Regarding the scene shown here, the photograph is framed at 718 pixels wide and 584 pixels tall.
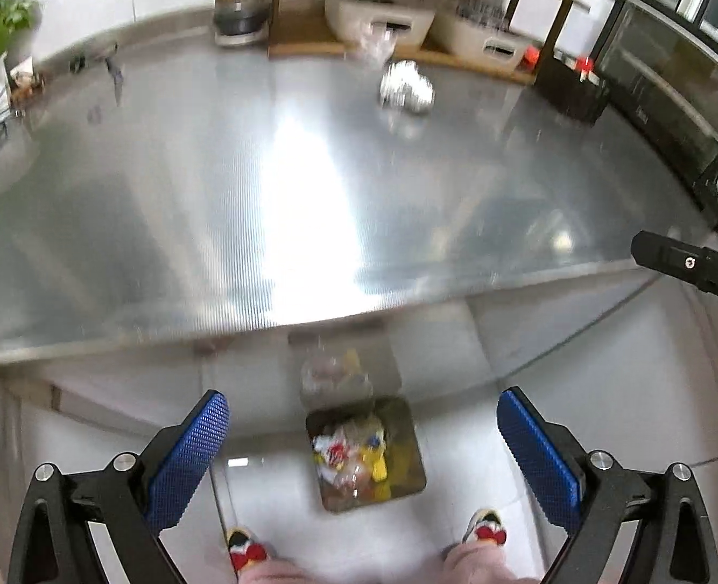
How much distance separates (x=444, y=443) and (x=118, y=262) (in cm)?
96.3

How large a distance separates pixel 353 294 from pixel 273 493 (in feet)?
2.754

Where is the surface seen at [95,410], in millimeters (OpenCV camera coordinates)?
(-335, 146, 300)

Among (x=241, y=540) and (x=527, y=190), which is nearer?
(x=527, y=190)

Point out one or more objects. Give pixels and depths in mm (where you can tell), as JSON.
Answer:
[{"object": "black oven", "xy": [698, 92]}, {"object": "crumpled foil ball", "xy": [408, 92], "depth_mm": 285}, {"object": "square trash bin", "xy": [415, 458], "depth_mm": 556}]

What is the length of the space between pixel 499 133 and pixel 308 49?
0.260 meters

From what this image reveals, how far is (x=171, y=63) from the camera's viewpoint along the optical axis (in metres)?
0.318

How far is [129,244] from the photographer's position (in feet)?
0.584

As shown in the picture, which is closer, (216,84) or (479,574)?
(216,84)

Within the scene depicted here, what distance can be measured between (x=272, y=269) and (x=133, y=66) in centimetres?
45.3

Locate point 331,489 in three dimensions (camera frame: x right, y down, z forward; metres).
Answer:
(-0.054, 0.378, 0.554)

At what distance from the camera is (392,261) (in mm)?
198

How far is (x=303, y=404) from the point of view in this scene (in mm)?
513

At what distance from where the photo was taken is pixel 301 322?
17.2cm

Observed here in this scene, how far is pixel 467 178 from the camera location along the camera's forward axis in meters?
0.251

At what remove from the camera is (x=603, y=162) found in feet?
1.112

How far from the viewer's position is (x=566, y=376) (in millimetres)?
684

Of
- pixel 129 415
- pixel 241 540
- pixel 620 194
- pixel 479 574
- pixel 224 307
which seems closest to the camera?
pixel 224 307
